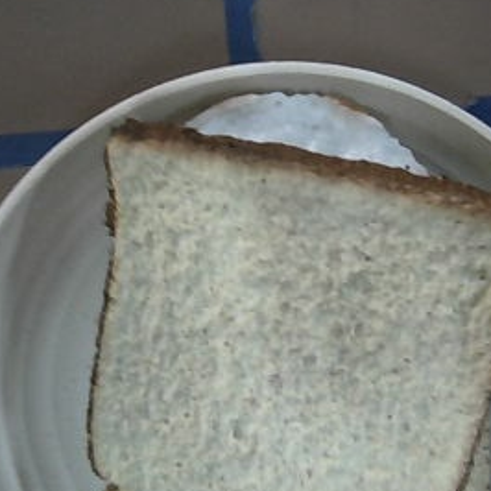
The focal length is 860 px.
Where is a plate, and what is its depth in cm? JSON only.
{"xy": [21, 322], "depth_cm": 25.0}
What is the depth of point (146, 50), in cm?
25.6
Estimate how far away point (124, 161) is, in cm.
20.7
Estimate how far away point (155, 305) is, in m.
0.217
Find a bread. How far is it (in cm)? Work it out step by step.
Pixel: (309, 318)
Edges: (98, 349), (479, 430)
Apparent span = sqrt((479 - 98)^2 + (430 - 349)^2) = 390 px
Physical span ≈ 10.2 cm
Depth = focal length * physical span / apparent span = 860 * 10.2 / 390 = 22.5 cm
